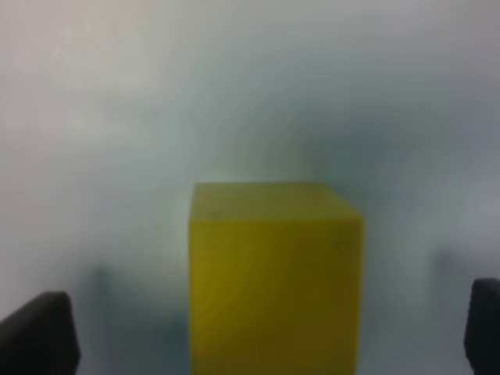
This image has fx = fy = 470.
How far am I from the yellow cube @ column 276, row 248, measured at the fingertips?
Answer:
1.8cm
